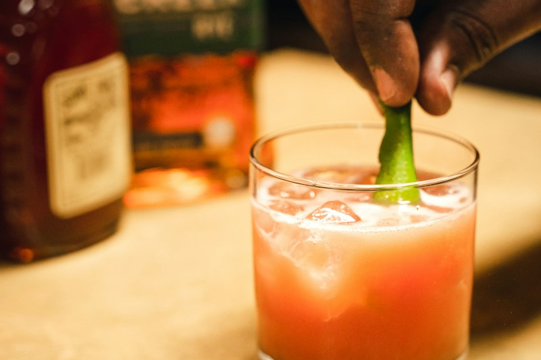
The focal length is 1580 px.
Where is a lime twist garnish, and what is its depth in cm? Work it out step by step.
Pixel: (397, 158)
Edge pixels: (396, 202), (398, 107)
Apparent span = √((398 − 396)² + (202 − 107)²) = 95 px
True span ≈ 3.5 cm
Depth = focal length × true span ÷ apparent span = 1580 × 3.5 ÷ 95 = 58.2 cm
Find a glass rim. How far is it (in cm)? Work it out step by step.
Pixel: (358, 185)
Edge pixels: (249, 154), (478, 160)
Apparent span = √((478 − 249)² + (160 − 154)²) = 229 px
True span ≈ 8.3 cm
Depth = focal length × true span ÷ apparent span = 1580 × 8.3 ÷ 229 = 57.3 cm
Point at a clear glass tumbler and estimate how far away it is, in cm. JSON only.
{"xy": [362, 275], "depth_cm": 55.0}
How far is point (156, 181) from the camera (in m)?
0.803
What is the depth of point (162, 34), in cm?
78.0
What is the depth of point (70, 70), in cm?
68.9
